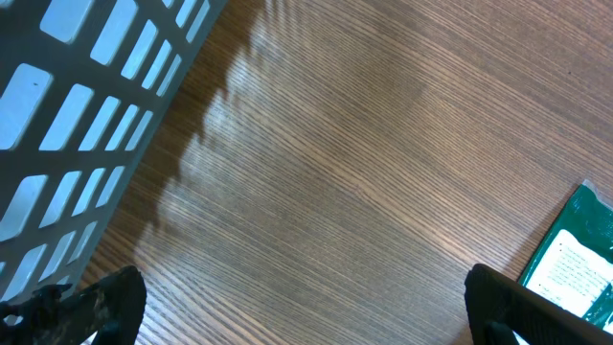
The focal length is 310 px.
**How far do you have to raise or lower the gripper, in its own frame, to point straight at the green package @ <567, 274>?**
11.1 centimetres down.

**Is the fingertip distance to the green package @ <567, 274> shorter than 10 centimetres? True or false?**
False.

